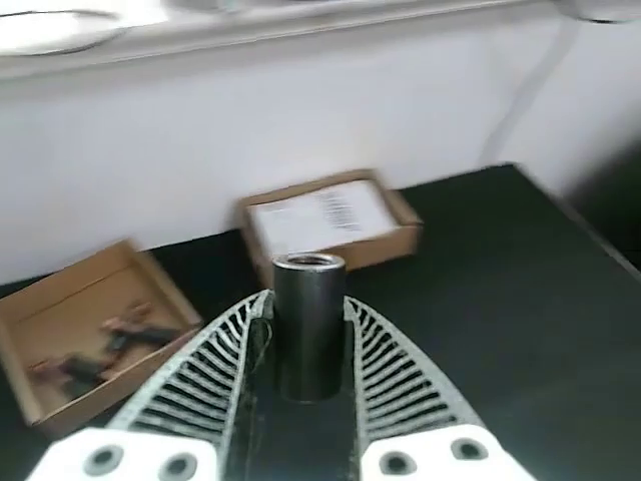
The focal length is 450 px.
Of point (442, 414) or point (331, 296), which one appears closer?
point (442, 414)

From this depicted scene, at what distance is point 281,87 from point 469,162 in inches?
12.04

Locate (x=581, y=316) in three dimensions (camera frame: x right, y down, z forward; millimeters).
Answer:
(275, 83, 498)

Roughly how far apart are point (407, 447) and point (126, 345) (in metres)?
0.450

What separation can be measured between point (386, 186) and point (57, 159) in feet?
1.164

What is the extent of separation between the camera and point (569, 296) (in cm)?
51.7

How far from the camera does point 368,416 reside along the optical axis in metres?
0.087

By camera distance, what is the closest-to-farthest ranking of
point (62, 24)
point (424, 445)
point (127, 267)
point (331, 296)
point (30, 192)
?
point (424, 445) < point (331, 296) < point (62, 24) < point (30, 192) < point (127, 267)

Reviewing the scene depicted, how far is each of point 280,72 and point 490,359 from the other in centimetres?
35.9

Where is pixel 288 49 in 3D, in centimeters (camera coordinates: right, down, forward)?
(-4.1, -18.5, 43.9)

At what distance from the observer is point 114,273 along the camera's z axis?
517 mm

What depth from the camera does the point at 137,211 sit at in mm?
499

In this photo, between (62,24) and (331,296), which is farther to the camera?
(62,24)

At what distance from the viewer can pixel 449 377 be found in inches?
17.57

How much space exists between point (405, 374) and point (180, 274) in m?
0.473

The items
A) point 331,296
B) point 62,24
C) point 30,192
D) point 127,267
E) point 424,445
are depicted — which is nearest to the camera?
point 424,445

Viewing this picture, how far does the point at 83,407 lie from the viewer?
39.0 cm

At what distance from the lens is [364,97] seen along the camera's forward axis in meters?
0.506

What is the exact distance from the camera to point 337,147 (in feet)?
1.771

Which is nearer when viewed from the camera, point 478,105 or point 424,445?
point 424,445

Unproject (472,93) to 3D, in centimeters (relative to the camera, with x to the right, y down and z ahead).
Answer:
(17.3, -18.0, 55.4)

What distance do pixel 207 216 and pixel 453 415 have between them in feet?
1.600

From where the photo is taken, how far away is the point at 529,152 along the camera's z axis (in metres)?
0.669
